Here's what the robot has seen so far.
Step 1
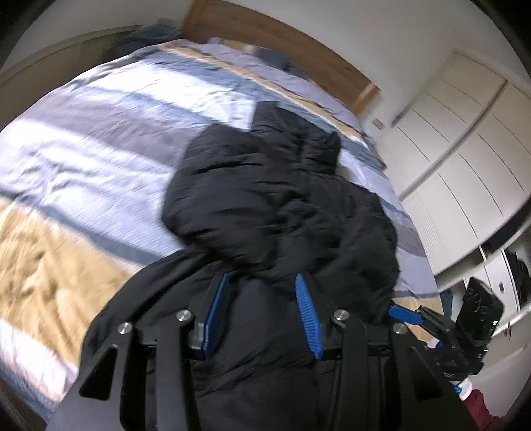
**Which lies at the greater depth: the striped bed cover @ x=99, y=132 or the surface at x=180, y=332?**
It's the striped bed cover @ x=99, y=132.

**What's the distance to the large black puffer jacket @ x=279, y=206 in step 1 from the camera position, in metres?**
Somewhere near 0.281 meters.

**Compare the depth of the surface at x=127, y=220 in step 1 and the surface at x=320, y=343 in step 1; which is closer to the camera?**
That would be the surface at x=320, y=343 in step 1.

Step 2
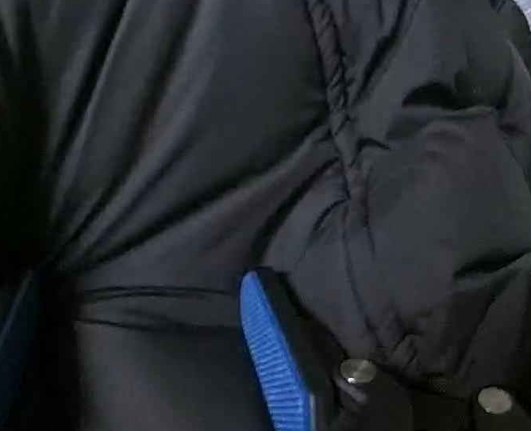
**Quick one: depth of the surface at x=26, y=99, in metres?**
I'd say 0.101 meters.

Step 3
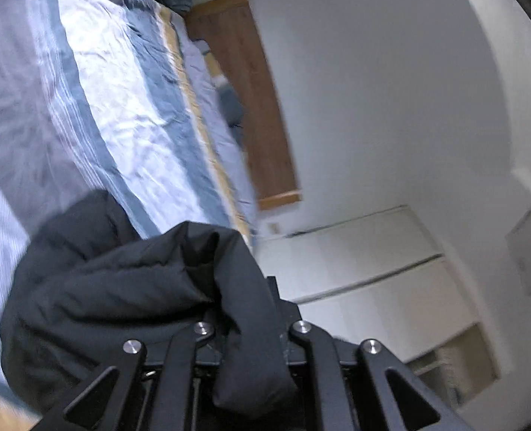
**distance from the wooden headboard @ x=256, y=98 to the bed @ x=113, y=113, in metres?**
They're about 1.234 meters apart.

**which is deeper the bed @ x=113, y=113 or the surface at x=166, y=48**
Looks like the surface at x=166, y=48.

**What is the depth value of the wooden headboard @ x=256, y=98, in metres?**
Somewhere near 1.461 meters.

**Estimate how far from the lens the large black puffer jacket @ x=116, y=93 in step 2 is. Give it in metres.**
Depth: 0.110 meters.

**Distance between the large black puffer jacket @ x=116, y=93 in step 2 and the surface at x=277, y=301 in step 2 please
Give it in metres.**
~0.061 meters

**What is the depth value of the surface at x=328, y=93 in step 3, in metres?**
Estimated at 1.521 meters.

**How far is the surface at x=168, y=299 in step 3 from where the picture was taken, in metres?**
About 0.118 meters from the camera.

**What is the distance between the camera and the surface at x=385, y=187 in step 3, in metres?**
Estimated at 2.157 meters.

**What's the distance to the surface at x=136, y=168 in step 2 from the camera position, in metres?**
The camera is 0.114 meters from the surface at x=136, y=168 in step 2.

